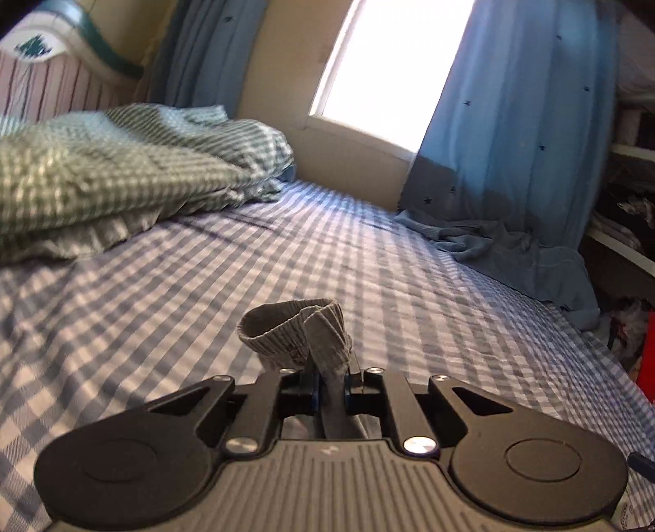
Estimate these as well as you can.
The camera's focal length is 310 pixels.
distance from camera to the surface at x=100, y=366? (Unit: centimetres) 20.9 centimetres
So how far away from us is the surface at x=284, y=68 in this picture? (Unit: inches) 42.4 inches
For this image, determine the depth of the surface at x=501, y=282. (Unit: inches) 36.5 inches
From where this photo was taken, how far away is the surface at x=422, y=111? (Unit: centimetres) 116.5 centimetres
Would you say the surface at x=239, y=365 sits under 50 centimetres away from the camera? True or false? true
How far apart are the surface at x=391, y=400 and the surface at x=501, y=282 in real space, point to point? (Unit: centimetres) 102.0 centimetres
